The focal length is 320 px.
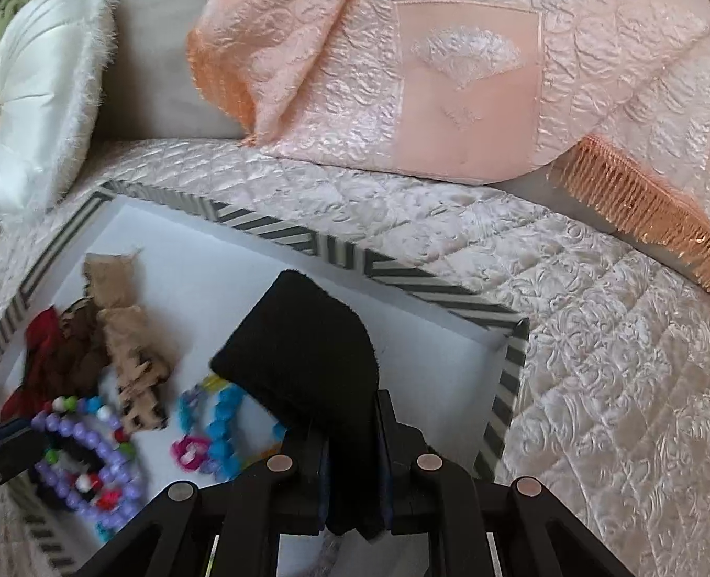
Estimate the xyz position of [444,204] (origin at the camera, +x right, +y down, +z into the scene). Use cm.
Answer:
(6.7, -6.3, 23.0)

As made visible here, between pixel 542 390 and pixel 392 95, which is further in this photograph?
pixel 392 95

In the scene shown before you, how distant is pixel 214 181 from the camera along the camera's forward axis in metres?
0.260

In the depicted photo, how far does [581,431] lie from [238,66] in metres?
0.356

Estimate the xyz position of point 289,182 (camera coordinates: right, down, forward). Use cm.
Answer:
(-5.2, -8.7, 24.9)

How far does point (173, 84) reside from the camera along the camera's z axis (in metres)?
0.287

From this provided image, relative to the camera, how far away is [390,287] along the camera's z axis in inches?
6.30

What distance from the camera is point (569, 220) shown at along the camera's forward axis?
8.65 inches

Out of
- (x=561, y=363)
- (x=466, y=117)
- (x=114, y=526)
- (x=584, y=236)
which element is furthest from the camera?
(x=584, y=236)

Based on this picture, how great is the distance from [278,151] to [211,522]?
28.1cm

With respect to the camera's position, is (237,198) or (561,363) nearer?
(561,363)

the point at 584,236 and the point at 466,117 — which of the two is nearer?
the point at 466,117

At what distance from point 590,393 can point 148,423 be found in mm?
237

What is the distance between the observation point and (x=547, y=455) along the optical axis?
0.419 feet

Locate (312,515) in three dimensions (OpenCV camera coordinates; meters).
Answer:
(-0.009, 0.051, 0.060)

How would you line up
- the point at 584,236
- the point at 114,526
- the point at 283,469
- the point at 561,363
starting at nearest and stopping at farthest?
1. the point at 283,469
2. the point at 114,526
3. the point at 561,363
4. the point at 584,236

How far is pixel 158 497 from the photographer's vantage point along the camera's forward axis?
5.5cm

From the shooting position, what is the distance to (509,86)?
158mm

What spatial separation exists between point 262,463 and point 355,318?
0.069 metres

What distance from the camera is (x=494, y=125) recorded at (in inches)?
7.16

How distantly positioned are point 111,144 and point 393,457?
1.822 ft

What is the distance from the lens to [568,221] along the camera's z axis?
0.721ft

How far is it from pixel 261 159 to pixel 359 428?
10.32 inches
